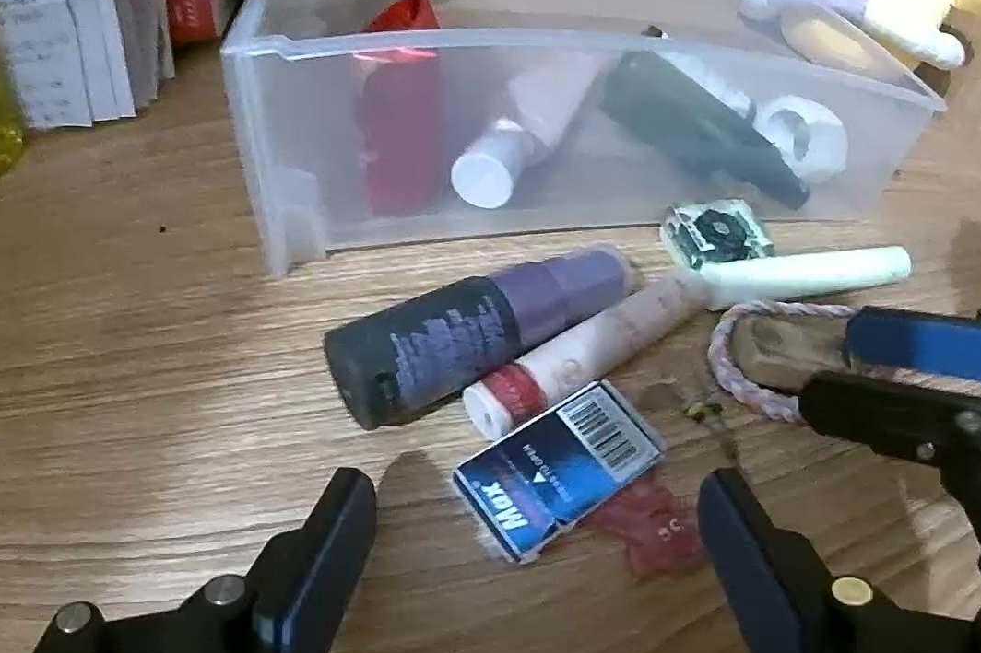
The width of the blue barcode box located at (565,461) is 2.7 centimetres.
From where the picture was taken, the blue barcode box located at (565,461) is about 13.5 centimetres away.
